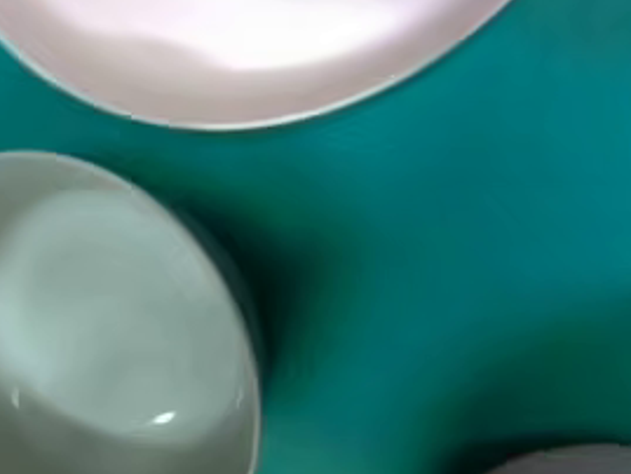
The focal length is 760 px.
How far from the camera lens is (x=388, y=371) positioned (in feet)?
0.706

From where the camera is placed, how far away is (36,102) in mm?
225

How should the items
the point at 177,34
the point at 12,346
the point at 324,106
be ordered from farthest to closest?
the point at 12,346 > the point at 177,34 > the point at 324,106

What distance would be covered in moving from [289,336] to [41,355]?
8.2cm

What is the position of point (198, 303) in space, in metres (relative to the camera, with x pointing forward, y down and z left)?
(0.220, 0.020, 0.034)

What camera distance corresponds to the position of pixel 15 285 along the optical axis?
0.229 m

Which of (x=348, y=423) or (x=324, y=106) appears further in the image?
(x=348, y=423)

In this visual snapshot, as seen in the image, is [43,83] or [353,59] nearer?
[353,59]

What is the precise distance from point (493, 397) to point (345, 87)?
0.090 m

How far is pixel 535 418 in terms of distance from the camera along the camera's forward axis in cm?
21.0

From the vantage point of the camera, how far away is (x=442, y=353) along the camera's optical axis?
0.695ft

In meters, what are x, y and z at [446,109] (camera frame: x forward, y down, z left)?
(0.204, -0.032, -0.032)

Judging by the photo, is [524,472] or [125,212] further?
[125,212]

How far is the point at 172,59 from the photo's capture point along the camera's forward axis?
207mm

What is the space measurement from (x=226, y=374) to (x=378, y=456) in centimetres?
4.8

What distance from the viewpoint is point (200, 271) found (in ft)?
0.718

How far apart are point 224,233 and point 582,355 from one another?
98 millimetres

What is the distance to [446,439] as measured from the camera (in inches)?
8.46

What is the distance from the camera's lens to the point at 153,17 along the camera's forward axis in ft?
0.684

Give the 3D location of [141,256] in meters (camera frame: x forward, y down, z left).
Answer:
(0.221, 0.006, 0.051)

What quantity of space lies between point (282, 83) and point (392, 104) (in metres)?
0.030

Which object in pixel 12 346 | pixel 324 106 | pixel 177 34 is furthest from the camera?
pixel 12 346

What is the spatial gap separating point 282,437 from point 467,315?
0.063 metres
